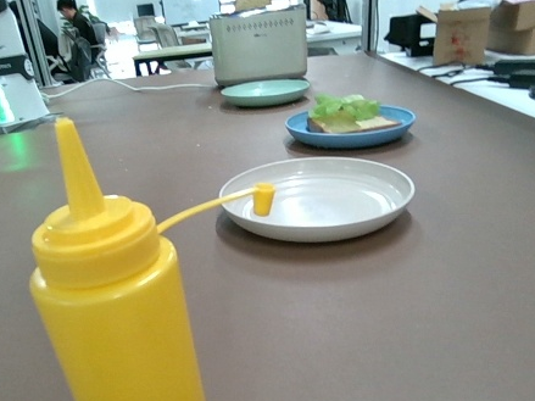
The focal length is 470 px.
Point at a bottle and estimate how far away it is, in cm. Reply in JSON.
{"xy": [107, 291], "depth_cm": 13.4}
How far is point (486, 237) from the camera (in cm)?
41.7
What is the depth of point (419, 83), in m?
1.053
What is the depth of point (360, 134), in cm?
65.0
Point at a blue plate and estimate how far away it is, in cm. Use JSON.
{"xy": [296, 132], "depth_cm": 70.0}
